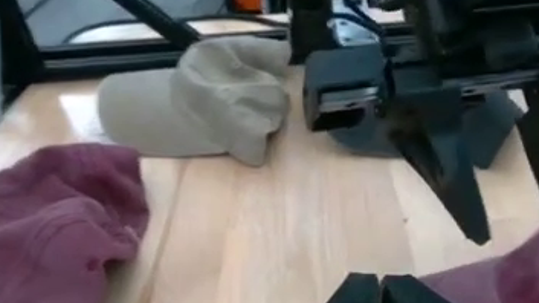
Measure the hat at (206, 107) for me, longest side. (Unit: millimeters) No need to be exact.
185 mm
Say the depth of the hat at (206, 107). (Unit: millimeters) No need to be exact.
453 mm
